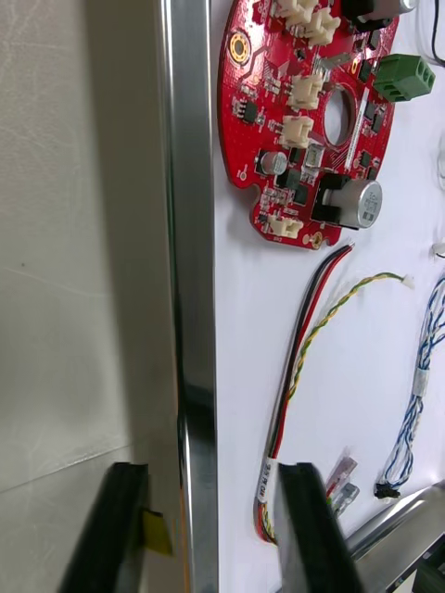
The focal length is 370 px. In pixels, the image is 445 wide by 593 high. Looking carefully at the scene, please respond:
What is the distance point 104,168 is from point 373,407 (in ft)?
0.65

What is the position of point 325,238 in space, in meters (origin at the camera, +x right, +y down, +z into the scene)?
(0.045, -0.023, 0.147)

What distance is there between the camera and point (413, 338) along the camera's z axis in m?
0.22

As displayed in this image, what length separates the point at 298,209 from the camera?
5.22 inches

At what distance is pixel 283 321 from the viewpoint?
0.15 metres

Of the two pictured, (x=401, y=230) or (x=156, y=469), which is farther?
(x=401, y=230)

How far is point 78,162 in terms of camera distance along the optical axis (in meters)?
0.10

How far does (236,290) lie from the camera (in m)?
0.14

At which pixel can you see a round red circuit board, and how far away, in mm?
(307, 112), 123 mm

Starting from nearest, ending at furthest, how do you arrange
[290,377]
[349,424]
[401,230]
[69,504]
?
1. [69,504]
2. [290,377]
3. [401,230]
4. [349,424]

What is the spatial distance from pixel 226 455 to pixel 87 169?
0.12 m

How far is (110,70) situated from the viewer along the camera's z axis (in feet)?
0.30

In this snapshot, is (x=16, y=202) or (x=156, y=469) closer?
(x=16, y=202)

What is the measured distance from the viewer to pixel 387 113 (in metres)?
0.15

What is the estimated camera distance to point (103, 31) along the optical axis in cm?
9.0

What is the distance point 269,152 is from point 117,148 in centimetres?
4.7

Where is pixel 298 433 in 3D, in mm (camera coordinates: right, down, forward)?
(42, 67, 180)

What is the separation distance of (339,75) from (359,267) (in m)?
0.08
